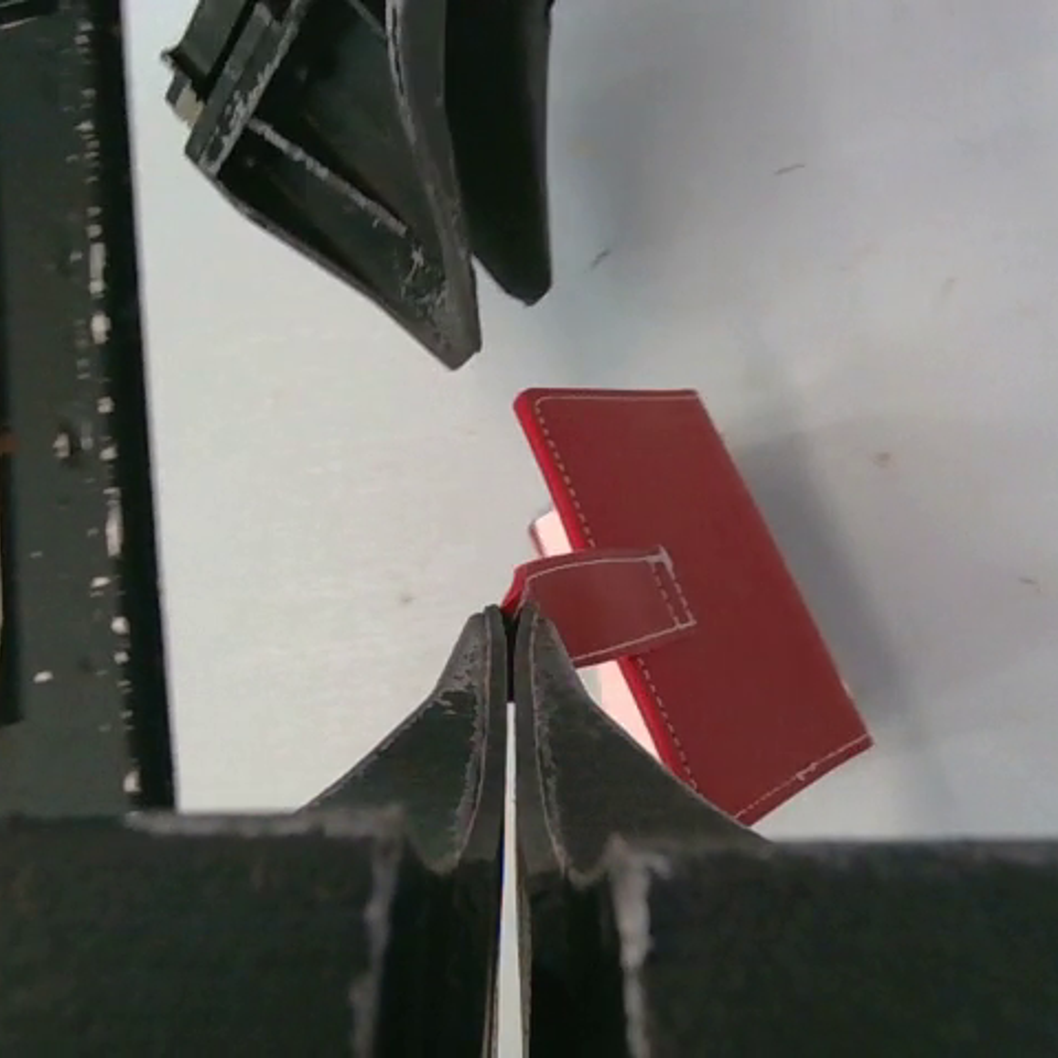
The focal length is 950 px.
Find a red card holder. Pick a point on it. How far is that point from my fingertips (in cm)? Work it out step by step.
Where the fingertips would meet: at (511, 637), depth: about 14.9 cm
Red card holder: at (666, 596), depth: about 20.6 cm
Ahead = object depth - fingertip depth = 20.6 - 14.9 = 5.7 cm
Right of the fingertips: about 3.3 cm
Down from the fingertips: about -0.2 cm
Distance = sqrt(ahead^2 + right^2 + down^2) = sqrt(5.7^2 + 3.3^2 + (-0.2)^2) = 6.6 cm
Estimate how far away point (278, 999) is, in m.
0.03
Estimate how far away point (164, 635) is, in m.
0.33
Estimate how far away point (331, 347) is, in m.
0.34
